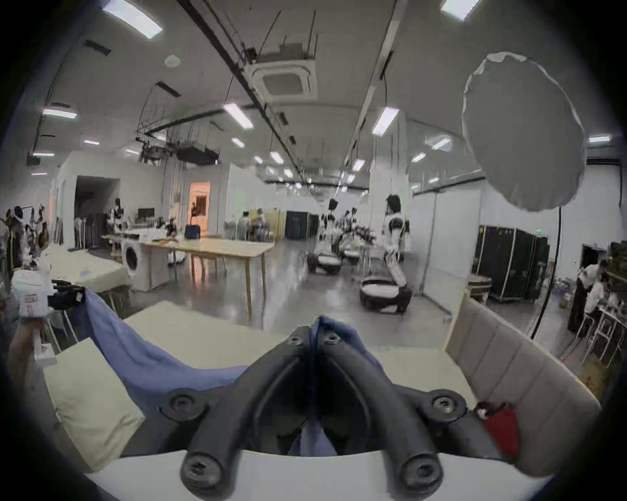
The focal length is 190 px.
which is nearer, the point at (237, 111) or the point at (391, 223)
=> the point at (391, 223)
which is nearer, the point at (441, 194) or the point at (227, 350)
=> the point at (227, 350)
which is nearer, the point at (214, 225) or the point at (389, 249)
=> the point at (389, 249)
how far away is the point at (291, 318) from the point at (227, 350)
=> about 130 centimetres
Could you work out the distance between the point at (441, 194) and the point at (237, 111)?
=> about 436 centimetres
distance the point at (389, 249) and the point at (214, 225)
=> about 656 centimetres
